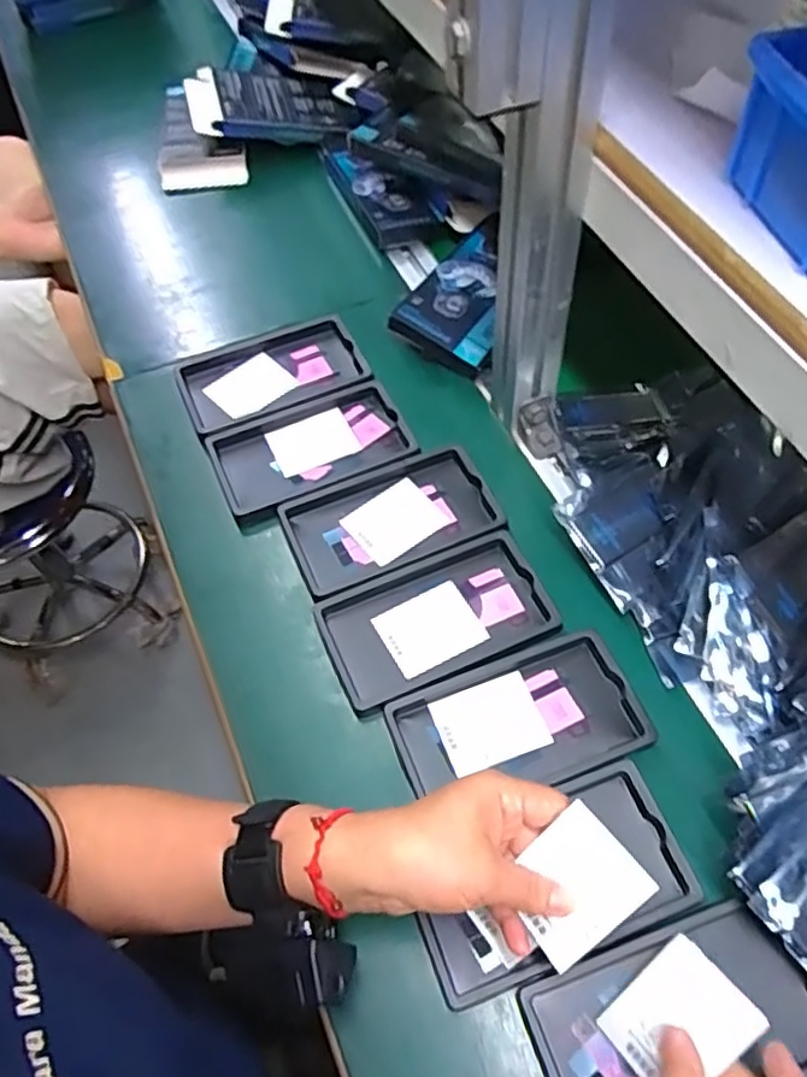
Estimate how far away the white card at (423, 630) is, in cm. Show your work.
Opposite edges: (387, 651), (472, 608)
Actual size ≈ 6.9 cm
Size in the image = √((472 - 387)² + (651 - 608)²) = 95 px
Focal length ≈ 720 px
Distance from the camera = focal length · actual size / size in the image = 720 · 6.9 / 95 = 52.3 cm
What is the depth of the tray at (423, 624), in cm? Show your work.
Opposite edges: (334, 666), (535, 575)
Actual size ≈ 16.0 cm
Size in the image = √((535 - 334)² + (666 - 575)²) = 221 px
Distance from the camera = focal length · actual size / size in the image = 720 · 16.0 / 221 = 52.1 cm
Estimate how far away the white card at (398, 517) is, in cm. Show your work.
Opposite edges: (362, 551), (442, 499)
Actual size ≈ 7.5 cm
Size in the image = √((442 - 362)² + (551 - 499)²) = 95 px
Distance from the camera = focal length · actual size / size in the image = 720 · 7.5 / 95 = 56.8 cm
